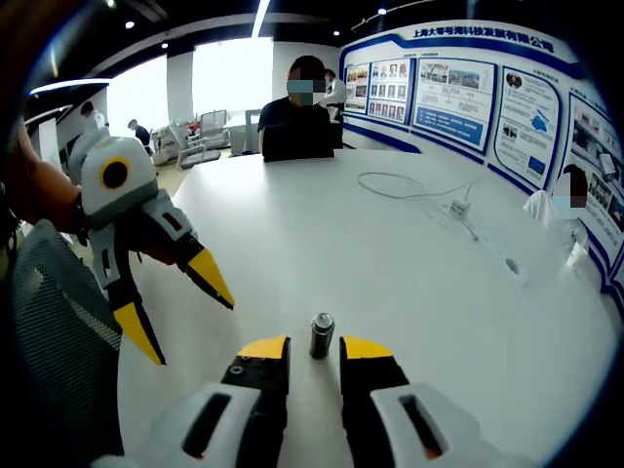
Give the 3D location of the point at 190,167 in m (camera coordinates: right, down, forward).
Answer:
(-1.403, -0.835, 1.902)

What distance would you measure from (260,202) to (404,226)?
25.8cm

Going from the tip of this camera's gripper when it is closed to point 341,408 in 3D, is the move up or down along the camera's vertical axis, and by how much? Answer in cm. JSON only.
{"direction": "down", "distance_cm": 6.6}

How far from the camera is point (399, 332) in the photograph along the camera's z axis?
17.3 centimetres

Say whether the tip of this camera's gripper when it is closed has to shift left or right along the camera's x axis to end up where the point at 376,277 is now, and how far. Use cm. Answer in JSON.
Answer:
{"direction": "right", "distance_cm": 6.8}

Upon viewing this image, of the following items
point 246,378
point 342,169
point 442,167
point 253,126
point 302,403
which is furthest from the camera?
point 253,126

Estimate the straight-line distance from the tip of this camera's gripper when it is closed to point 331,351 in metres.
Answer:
0.049

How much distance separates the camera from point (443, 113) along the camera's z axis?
1.703 meters

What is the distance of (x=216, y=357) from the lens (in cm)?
14.5

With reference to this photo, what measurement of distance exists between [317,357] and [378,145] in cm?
355.6

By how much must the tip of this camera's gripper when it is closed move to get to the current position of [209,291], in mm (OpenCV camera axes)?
(-81, -26, 6)

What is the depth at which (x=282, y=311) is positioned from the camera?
0.191 m

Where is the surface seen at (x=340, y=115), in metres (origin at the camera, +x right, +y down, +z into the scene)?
(0.311, -1.545, 2.178)

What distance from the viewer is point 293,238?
0.285 m

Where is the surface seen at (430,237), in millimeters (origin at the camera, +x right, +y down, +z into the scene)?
(190, -7, 303)

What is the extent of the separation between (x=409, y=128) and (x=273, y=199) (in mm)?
2814

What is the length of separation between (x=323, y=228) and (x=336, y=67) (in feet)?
16.207

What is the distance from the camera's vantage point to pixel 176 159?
358.3 cm

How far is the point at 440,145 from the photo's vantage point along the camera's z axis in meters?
1.939

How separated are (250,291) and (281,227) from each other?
12.1cm

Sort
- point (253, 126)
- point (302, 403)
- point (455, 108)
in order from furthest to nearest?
1. point (455, 108)
2. point (253, 126)
3. point (302, 403)

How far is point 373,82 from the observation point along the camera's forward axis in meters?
2.612

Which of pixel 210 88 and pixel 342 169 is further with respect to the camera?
pixel 210 88

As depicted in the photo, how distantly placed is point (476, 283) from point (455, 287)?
0.150ft

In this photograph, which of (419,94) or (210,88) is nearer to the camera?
(419,94)

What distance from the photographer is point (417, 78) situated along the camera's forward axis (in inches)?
70.68

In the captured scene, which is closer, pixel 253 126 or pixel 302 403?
pixel 302 403
